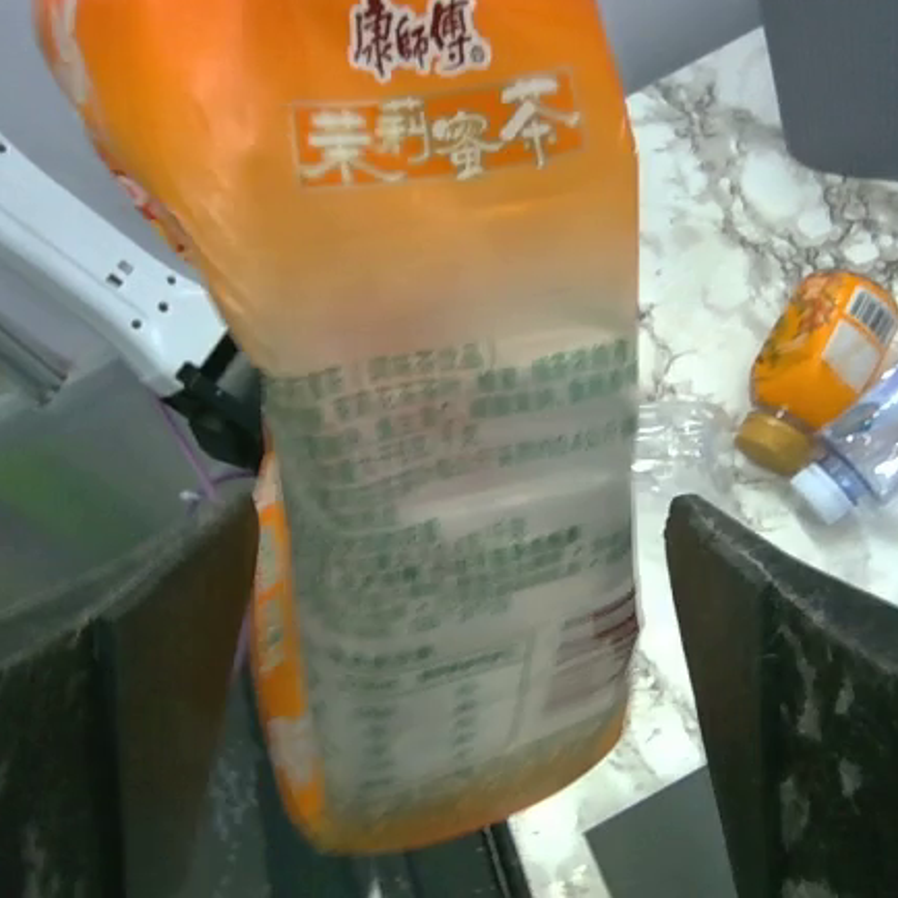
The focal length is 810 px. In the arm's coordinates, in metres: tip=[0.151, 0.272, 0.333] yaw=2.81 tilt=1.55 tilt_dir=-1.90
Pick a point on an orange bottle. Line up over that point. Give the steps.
Orange bottle: at (363, 100)
Spot straight below the gripper: (464, 513)
Error right in the image: about 0.015 m, ignoring height (the point only appears left of the landing spot because of the viewpoint)
Error up in the image: about 0.011 m
Image right, in the arm's axes = (cos(yaw), sin(yaw)) = (cos(2.81), sin(2.81)) = (-0.946, 0.326)
Image up, in the arm's axes = (-sin(yaw), cos(yaw)) = (-0.326, -0.946)
Move = error right * image right + error up * image up = 0.015 * (-0.946, 0.326) + 0.011 * (-0.326, -0.946) = (-0.018, -0.006) m
New position = tip + move = (0.151, 0.272) + (-0.018, -0.006) = (0.133, 0.266) m
Distance to move = sqrt((-0.018)^2 + (-0.006)^2) = 0.019 m
Lined up already (within 0.02 m)? 0.019 < 0.02, so yes
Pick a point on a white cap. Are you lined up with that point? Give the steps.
White cap: at (814, 485)
Spot straight below the gripper: (464, 513)
Error right in the image: about 0.087 m
Error up in the image: about 0.161 m
Image right, in the arm's axes = (cos(yaw), sin(yaw)) = (cos(2.81), sin(2.81)) = (-0.946, 0.326)
Image up, in the arm's axes = (-sin(yaw), cos(yaw)) = (-0.326, -0.946)
Move = error right * image right + error up * image up = 0.087 * (-0.946, 0.326) + 0.161 * (-0.326, -0.946) = (-0.135, -0.124) m
New position = tip + move = (0.151, 0.272) + (-0.135, -0.124) = (0.016, 0.148) m
Distance to move = sqrt((-0.135)^2 + (-0.124)^2) = 0.183 m
Lined up (within 0.02 m)? 0.183 >= 0.02, so no
